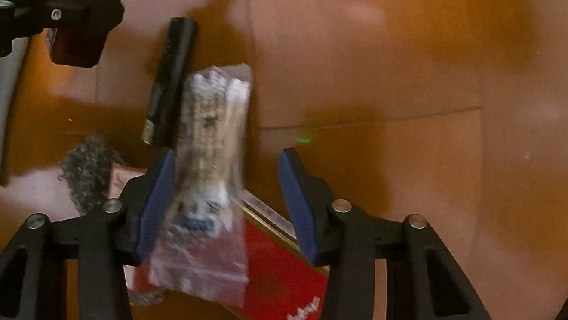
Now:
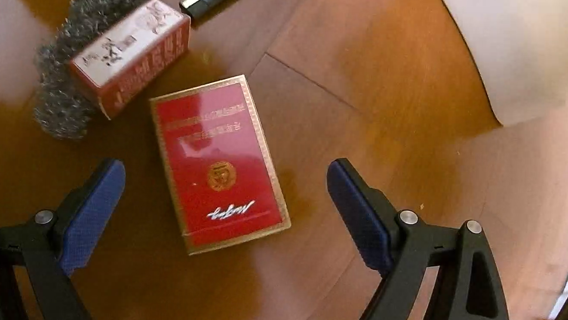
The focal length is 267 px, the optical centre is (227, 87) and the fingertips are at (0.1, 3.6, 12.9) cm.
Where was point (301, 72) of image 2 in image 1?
[308, 121]
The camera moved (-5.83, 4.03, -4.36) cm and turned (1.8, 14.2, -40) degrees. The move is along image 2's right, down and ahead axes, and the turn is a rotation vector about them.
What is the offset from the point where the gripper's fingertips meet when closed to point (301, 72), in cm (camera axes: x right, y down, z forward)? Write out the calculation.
In image 1: (308, 121)
Lens distortion: small
Corrected for the turn = (308, 121) rotated by (-1.8, -14.2, 40) degrees = (203, 149)
Shift in x = 203 - 301 = -98 px
Pixels from centre = 203 - 227 = -24 px
Depth = (focal length · move right - pixels from centre · move ahead) / shift = (267 · (-5.83) - (-24) · (-4.36)) / (-98) = (-1556.61 - 104.64) / (-98) = -1661.25 / (-98) = 17.0 cm
Right of the camera = (x - centre x) · depth / focal length = (301 - 227) · 17.0 / 267 = 4.7 cm
Down from the camera = (y - centre y) · depth / focal length = (72 - 87) · 17.0 / 267 = -1.0 cm
Offset = (right, down, depth) - fingertips = (4.7, -1.0, 17.0) - (0.1, 3.6, 12.9) = (4.6, -4.6, 4.1) cm
Would the fingertips close on that exact spot? no
